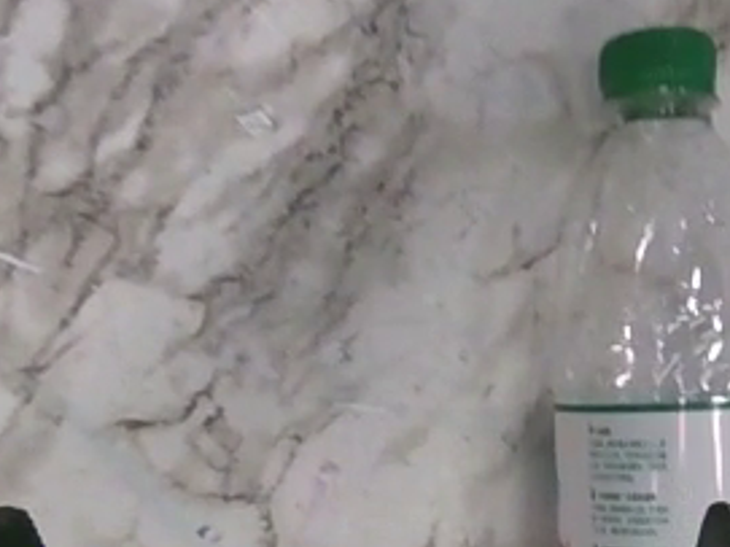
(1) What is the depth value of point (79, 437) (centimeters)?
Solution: 31.6 centimetres
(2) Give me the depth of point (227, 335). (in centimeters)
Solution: 32.7 centimetres
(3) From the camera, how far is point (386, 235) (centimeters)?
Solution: 33.9 centimetres
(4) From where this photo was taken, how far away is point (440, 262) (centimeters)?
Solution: 34.2 centimetres
